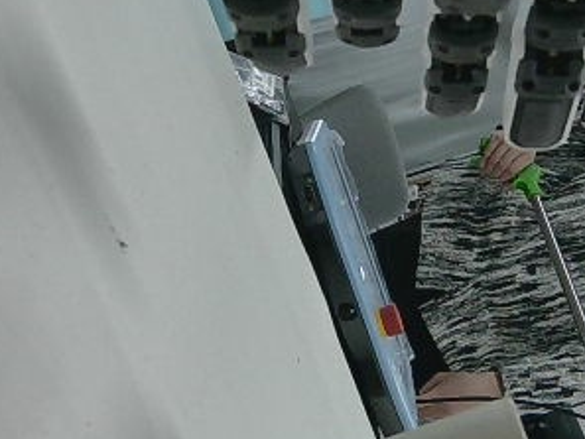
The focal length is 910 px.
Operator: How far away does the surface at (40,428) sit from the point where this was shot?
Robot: Estimated at 215 millimetres.
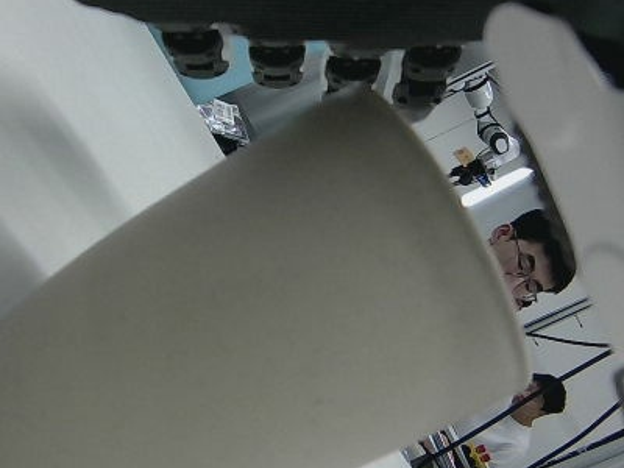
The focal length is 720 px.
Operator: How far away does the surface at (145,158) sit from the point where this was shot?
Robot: Estimated at 369 millimetres.
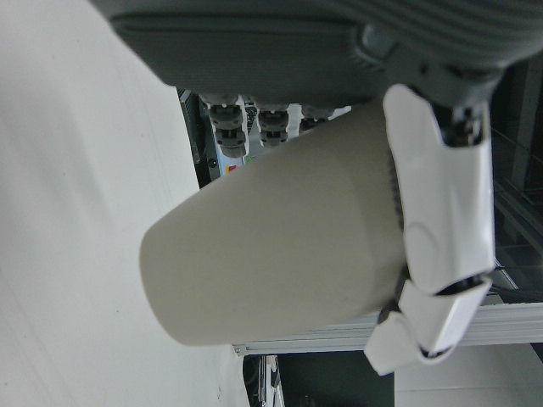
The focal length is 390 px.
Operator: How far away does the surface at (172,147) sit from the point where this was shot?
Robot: Estimated at 506 millimetres.
